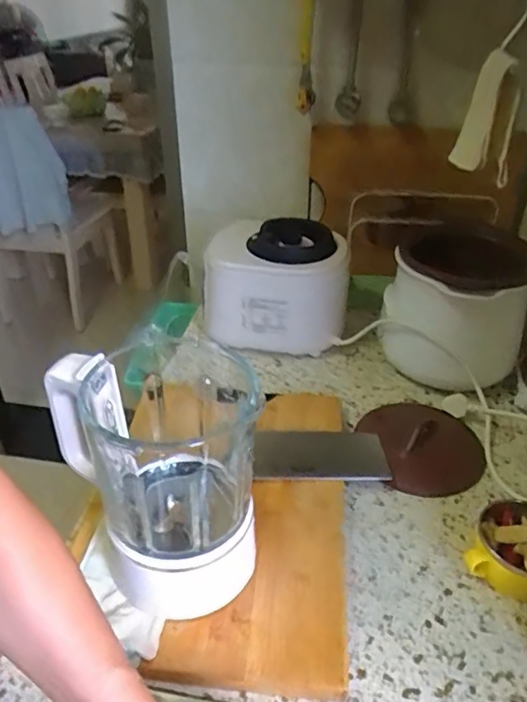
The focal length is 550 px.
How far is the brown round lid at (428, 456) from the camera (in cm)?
72.9
